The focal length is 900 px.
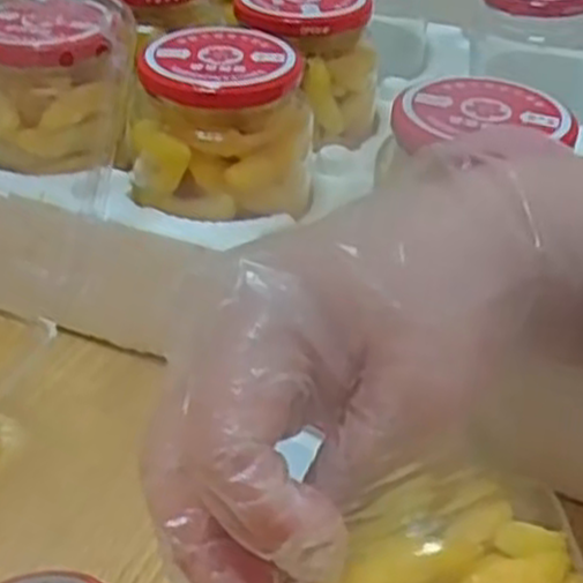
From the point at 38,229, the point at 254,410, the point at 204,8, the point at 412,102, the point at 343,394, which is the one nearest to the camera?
the point at 254,410

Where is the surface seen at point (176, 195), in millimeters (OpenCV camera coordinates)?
(-51, -43, 398)

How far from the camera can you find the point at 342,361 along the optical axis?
0.233 m

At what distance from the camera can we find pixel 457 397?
235mm

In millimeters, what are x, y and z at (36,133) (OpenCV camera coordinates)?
(-119, -74, 415)

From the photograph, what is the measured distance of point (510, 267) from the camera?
0.240 m

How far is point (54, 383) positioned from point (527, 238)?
0.250 meters

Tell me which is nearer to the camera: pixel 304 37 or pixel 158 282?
pixel 158 282

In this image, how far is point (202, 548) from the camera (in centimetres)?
23.4

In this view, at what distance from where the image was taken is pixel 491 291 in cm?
23.7

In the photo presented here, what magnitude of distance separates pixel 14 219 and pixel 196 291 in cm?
9.4

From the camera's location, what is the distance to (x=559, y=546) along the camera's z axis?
234 millimetres

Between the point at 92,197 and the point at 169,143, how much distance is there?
0.044 meters

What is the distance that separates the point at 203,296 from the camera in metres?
0.379

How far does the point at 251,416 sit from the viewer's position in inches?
8.40

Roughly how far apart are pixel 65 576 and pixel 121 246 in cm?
13.5

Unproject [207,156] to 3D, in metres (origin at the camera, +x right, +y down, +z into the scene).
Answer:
(-0.036, -0.058, 0.386)

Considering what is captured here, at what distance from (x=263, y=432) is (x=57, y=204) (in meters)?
0.223

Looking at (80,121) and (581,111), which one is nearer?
(80,121)

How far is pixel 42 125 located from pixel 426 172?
0.702 feet

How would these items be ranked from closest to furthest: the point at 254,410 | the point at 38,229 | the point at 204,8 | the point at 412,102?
the point at 254,410, the point at 412,102, the point at 38,229, the point at 204,8

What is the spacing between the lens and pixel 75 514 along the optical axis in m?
0.360
